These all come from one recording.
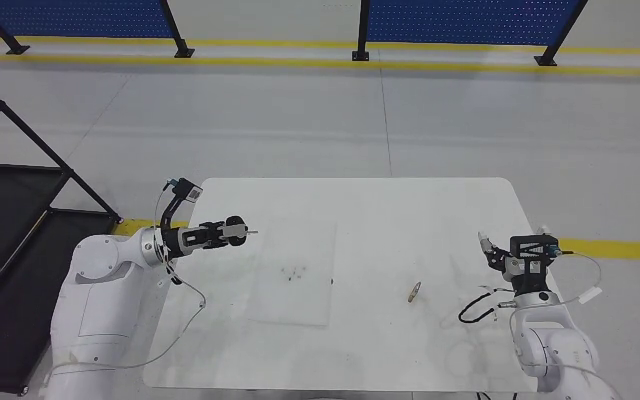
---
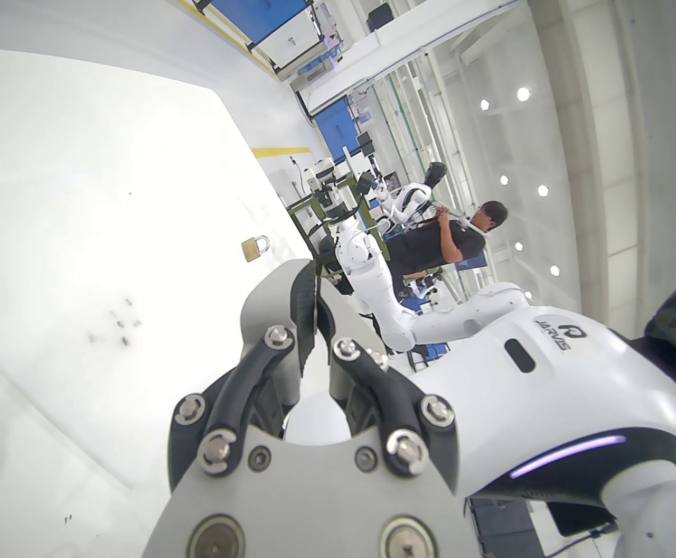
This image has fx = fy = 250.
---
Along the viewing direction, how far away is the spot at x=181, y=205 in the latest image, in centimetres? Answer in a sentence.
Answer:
The spot at x=181, y=205 in the latest image lies at roughly 42.2 cm from the camera.
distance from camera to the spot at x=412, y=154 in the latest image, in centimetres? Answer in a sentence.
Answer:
Relative to the camera, the spot at x=412, y=154 in the latest image sits at a depth of 567.0 cm.
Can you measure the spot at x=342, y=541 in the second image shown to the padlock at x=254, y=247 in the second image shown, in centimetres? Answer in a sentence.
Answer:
The segment joining the spot at x=342, y=541 in the second image shown and the padlock at x=254, y=247 in the second image shown has a length of 52.0 cm.
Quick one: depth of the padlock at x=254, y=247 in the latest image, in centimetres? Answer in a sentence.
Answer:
The camera sees the padlock at x=254, y=247 in the latest image at a depth of 53.1 cm.
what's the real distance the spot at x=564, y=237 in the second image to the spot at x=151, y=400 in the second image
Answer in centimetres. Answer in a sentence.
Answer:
The spot at x=564, y=237 in the second image and the spot at x=151, y=400 in the second image sit about 613.9 cm from each other.
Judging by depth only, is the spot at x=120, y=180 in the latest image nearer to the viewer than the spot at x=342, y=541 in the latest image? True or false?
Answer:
false
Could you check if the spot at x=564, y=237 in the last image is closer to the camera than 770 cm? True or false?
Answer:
true
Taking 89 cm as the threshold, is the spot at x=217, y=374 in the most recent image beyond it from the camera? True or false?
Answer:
false
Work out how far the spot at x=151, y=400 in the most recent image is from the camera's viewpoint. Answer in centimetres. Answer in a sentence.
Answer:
The spot at x=151, y=400 in the most recent image appears at a camera distance of 26.7 cm.
